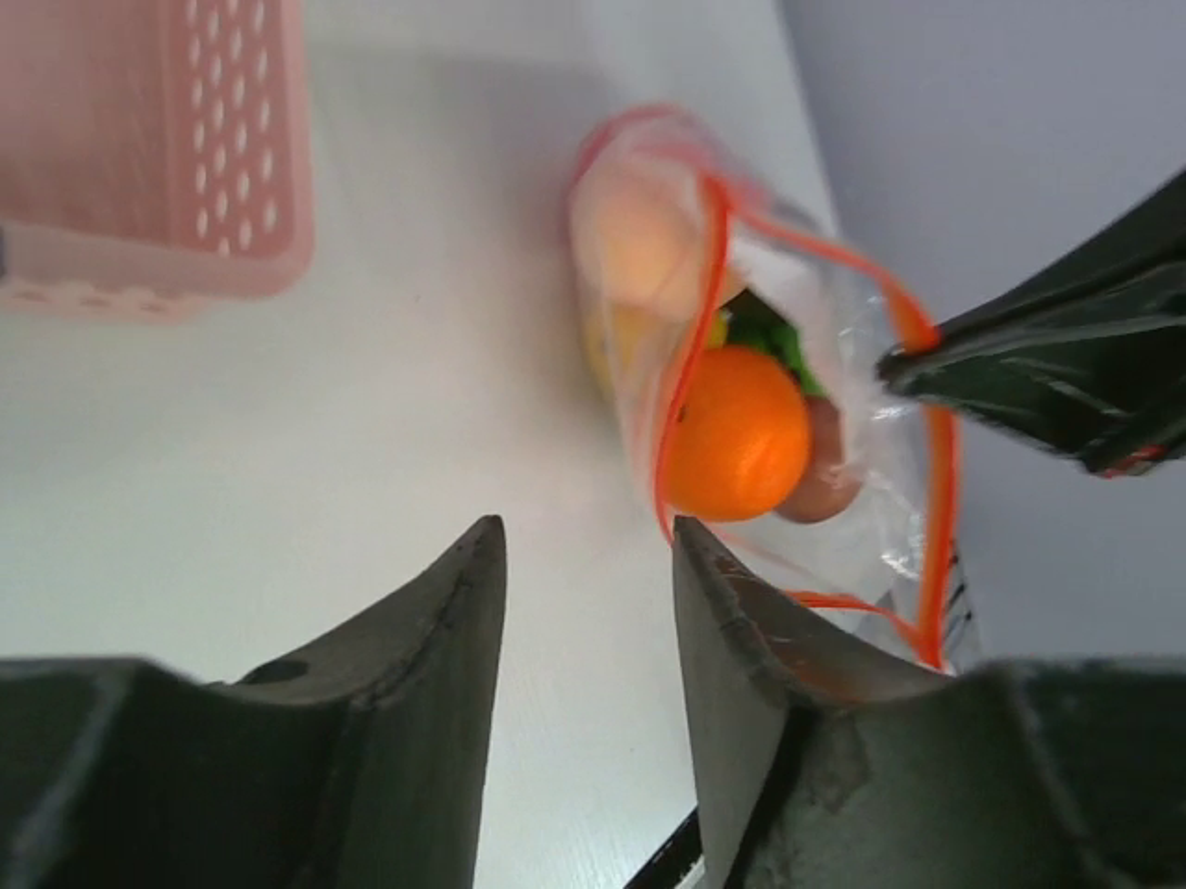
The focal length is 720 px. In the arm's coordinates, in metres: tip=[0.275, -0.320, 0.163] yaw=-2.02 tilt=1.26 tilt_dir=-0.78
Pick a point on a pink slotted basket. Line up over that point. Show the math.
Pink slotted basket: pixel (158, 184)
Spot straight below the gripper: (285, 576)
Gap right in the image ≈ -0.059 m
Gap up in the image ≈ 0.128 m
Image right, in the arm's axes = (cos(yaw), sin(yaw)) = (cos(-2.02), sin(-2.02)) = (-0.434, -0.901)
Image up, in the arm's axes = (-sin(yaw), cos(yaw)) = (0.901, -0.434)
Move = gap right × image right + gap up × image up = -0.059 × (-0.434, -0.901) + 0.128 × (0.901, -0.434) = (0.141, -0.002) m
Target = tip + move = (0.275, -0.320) + (0.141, -0.002) = (0.416, -0.322) m
Length of the move = √(0.141² + (-0.002)²) = 0.141 m
Already lined up (within 0.02 m)? 0.141 ≥ 0.02, so no
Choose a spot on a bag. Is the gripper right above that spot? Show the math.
Bag: pixel (738, 334)
Spot straight below the gripper: (285, 576)
Gap right in the image ≈ 0.150 m
Gap up in the image ≈ 0.108 m
Image right, in the arm's axes = (cos(yaw), sin(yaw)) = (cos(-2.02), sin(-2.02)) = (-0.434, -0.901)
Image up, in the arm's axes = (-sin(yaw), cos(yaw)) = (0.901, -0.434)
Move = gap right × image right + gap up × image up = 0.150 × (-0.434, -0.901) + 0.108 × (0.901, -0.434) = (0.032, -0.182) m
Target = tip + move = (0.275, -0.320) + (0.032, -0.182) = (0.307, -0.502) m
Length of the move = √(0.032² + (-0.182)²) = 0.185 m
Lined up (within 0.02 m)? 0.185 ≥ 0.02, so no
